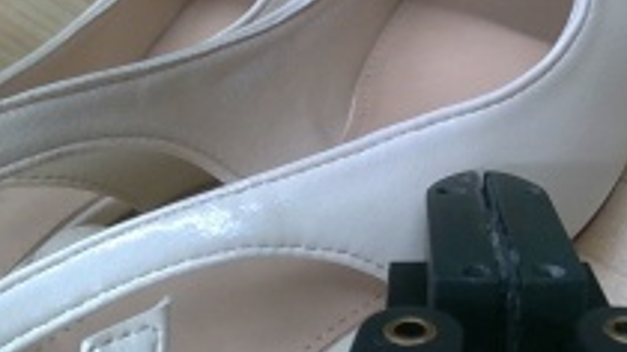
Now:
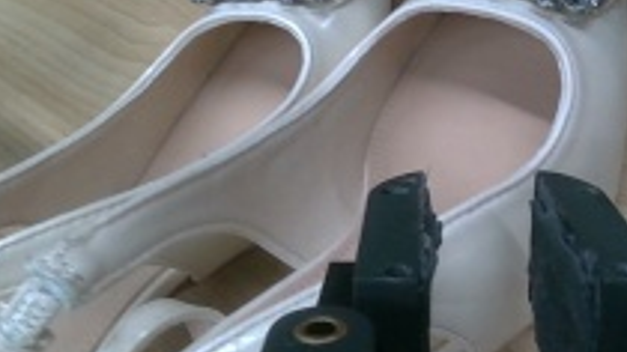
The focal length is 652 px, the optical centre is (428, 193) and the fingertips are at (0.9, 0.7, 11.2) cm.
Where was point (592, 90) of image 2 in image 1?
[613, 5]
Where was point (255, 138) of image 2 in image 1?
[203, 47]
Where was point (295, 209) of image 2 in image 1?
[256, 135]
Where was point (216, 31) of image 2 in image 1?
out of view
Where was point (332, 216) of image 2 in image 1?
[306, 148]
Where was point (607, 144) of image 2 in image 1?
out of view
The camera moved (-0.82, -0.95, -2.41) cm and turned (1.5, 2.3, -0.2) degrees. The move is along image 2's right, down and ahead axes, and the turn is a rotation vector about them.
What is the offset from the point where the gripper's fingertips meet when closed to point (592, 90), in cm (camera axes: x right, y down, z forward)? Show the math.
Same point in image 1: (613, 5)
Lens distortion: small
Corrected for the turn = (613, 5) rotated by (-1.5, -2.3, 0.2) degrees = (584, 26)
Disparity in y = 26 - 90 = -64 px
Pixels from centre = 26 - 193 = -167 px
Depth = (focal length × move down - pixels from centre × move ahead) / disparity = (652 × (-0.95) - (-167) × (-2.41)) / (-64) = (-619.4 - 402.47) / (-64) = -1021.87 / (-64) = 16.0 cm
Right of the camera = (x - centre x) × depth / focal length = (592 - 428) × 16.0 / 652 = 4.0 cm
Down from the camera = (y - centre y) × depth / focal length = (90 - 193) × 16.0 / 652 = -2.5 cm
From the fingertips = (right, down, depth) - fingertips = (4.0, -2.5, 16.0) - (0.9, 0.7, 11.2) = (3.1, -3.2, 4.8) cm
Is that point where the fingertips would close? no
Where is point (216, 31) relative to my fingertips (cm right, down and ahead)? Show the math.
Same point in image 1: out of view, so can't triangulate
Estimated depth ≈ 20.2 cm
Right of the camera = (x - centre x) × depth / focal length = (216 - 428) × 20.2 / 652 = -6.6 cm
Down from the camera = (y - centre y) × depth / focal length = (31 - 193) × 20.2 / 652 = -5.0 cm
From the fingertips = (right, down, depth) - fingertips = (-6.6, -5.0, 20.2) - (0.9, 0.7, 11.2) = (-7.5, -5.7, 9.0) cm
Is that point where the fingertips would close? no
